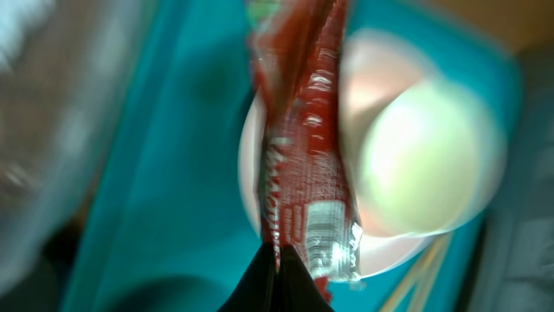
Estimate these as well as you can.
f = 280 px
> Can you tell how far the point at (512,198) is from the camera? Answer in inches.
9.6
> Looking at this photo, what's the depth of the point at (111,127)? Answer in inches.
7.2
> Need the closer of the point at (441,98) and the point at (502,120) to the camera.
point at (441,98)
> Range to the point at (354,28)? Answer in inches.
8.7
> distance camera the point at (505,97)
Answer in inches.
10.2
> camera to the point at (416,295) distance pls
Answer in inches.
10.1
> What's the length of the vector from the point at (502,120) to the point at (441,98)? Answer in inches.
3.5
